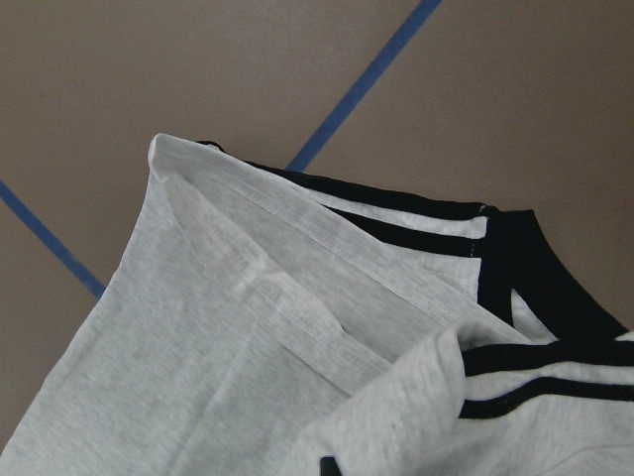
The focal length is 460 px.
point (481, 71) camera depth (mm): 264
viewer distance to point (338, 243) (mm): 272
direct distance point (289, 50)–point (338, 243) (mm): 125
